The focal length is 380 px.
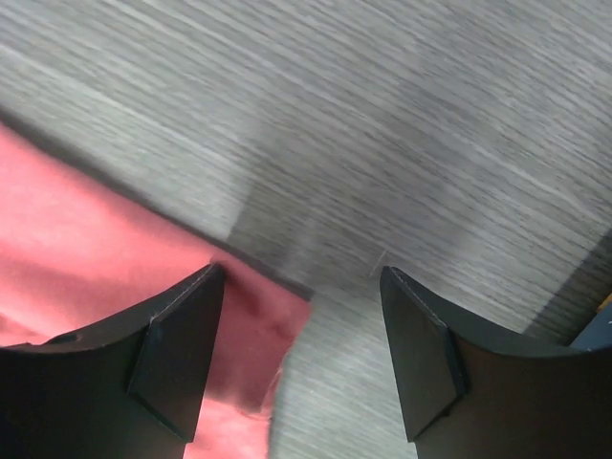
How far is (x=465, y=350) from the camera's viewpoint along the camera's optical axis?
0.235 ft

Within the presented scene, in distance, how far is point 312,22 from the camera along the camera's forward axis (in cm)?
13.1

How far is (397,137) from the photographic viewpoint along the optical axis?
0.139 meters

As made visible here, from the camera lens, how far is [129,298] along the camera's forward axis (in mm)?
156

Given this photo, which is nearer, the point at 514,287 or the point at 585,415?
the point at 585,415

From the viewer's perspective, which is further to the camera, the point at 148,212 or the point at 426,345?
the point at 148,212

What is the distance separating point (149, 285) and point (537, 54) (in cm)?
17.1

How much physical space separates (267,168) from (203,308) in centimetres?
5.7

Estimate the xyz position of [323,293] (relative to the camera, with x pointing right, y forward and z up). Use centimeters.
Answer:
(0.7, 15.4, -2.6)

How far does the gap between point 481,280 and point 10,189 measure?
0.191 m

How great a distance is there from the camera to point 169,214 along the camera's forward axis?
14.9cm

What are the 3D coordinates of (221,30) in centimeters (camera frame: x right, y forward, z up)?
(-3.1, 13.3, 7.1)

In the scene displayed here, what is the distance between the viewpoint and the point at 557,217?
0.470 ft

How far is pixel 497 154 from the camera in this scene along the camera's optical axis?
0.456ft

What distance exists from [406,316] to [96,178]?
0.127 meters

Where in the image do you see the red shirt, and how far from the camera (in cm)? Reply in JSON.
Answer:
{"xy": [253, 330], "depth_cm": 15.5}

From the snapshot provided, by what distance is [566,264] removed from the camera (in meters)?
0.147

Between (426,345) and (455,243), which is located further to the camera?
(455,243)
